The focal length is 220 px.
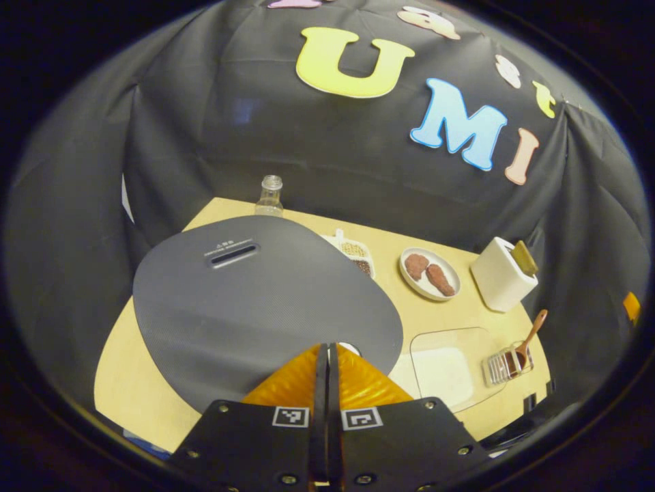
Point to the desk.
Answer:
(163, 383)

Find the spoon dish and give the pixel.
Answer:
(510,361)

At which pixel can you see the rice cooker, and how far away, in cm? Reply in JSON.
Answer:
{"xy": [265, 301], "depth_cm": 16.5}

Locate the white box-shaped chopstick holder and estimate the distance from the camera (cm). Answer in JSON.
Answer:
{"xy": [500, 275], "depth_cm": 53.2}

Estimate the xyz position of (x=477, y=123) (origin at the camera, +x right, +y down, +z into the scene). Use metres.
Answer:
(0.521, -0.492, 0.508)

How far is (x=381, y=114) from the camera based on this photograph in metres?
0.524

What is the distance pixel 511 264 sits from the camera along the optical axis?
1.620ft

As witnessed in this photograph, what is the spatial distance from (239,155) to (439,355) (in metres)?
0.826

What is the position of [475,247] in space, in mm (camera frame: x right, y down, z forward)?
(738, 4, 907)

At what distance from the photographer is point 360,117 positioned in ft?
1.744

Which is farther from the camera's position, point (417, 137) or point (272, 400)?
point (417, 137)

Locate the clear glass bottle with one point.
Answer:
(269, 195)

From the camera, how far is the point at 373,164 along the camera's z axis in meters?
0.639

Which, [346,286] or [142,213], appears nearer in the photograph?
[346,286]

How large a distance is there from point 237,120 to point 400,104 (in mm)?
487

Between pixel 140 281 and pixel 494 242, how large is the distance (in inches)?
34.77

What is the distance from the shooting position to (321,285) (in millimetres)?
190

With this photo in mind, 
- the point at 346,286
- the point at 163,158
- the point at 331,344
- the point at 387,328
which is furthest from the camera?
the point at 163,158

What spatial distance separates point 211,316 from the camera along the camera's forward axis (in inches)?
5.61

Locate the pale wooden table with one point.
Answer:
[122,369]

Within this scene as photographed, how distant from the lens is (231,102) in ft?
1.534

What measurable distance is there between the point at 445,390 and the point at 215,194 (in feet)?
3.032

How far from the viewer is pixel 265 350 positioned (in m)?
0.137
